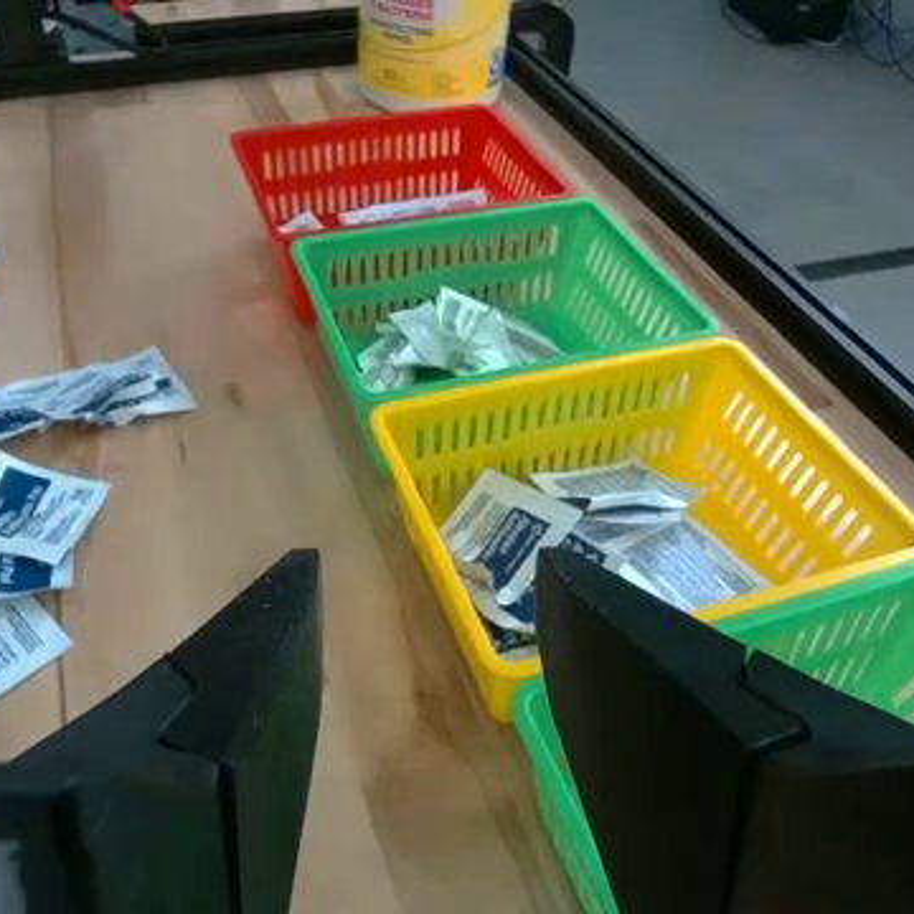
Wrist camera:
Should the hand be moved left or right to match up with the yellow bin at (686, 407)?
Right
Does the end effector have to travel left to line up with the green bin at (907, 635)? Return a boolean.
False
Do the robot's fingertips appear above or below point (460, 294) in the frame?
Below
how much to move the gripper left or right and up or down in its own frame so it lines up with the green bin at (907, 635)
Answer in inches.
Right 6.3 in and down 3.5 in
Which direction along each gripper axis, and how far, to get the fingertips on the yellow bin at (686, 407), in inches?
Right 4.7 in, down 1.8 in and forward 9.0 in
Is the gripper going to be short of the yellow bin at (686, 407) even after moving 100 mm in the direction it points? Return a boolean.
True
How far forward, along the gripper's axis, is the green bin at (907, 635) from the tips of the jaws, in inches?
About 5.1 in
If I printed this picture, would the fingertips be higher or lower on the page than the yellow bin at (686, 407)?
Lower
